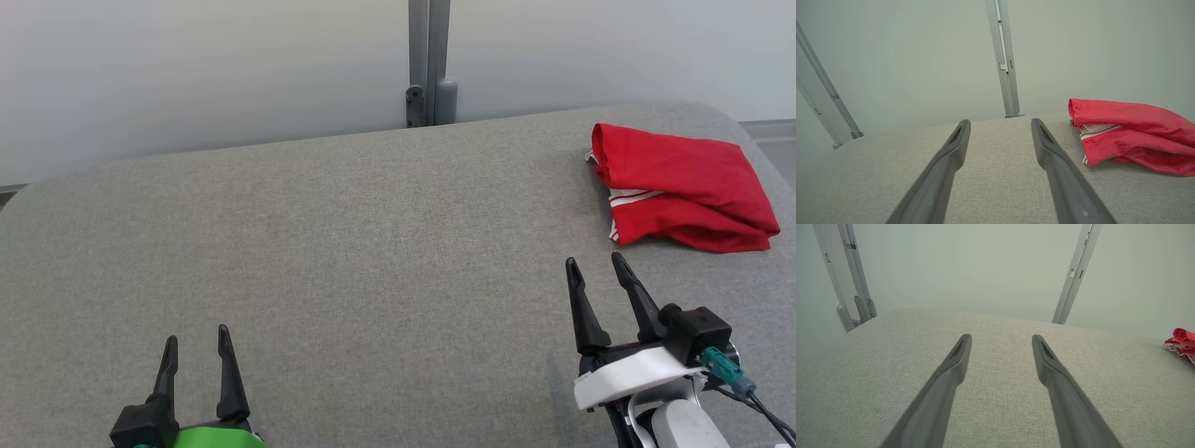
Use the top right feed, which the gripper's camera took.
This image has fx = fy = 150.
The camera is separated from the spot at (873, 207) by 10.2 inches.
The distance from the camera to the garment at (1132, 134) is 9.2 inches.
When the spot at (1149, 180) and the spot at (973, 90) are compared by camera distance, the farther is the spot at (973, 90).
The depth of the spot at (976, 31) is 25.6 inches.
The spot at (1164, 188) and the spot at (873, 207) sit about 18.1 inches from each other.
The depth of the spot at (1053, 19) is 23.6 inches.
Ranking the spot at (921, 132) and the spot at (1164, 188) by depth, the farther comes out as the spot at (921, 132).
